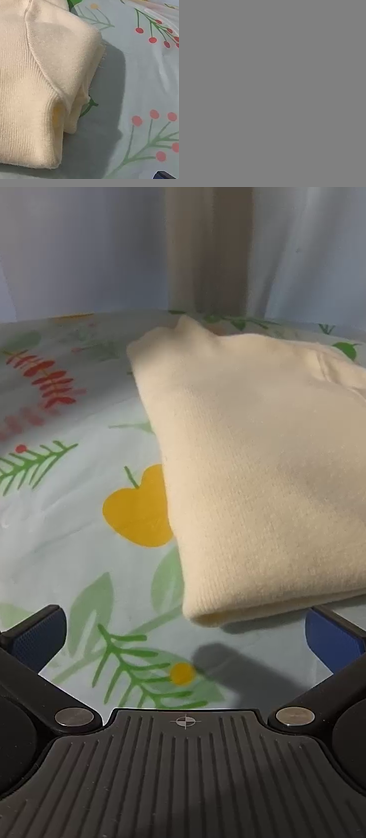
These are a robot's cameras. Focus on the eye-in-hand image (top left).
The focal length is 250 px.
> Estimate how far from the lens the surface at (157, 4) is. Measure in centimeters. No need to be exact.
46 cm
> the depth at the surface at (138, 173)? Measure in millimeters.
229 mm
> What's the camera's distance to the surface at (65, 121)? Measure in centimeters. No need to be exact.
21 cm
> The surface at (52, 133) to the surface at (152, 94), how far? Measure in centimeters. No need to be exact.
14 cm
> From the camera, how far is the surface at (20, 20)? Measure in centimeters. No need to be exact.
28 cm
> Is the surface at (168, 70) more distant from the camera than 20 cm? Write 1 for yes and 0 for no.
1
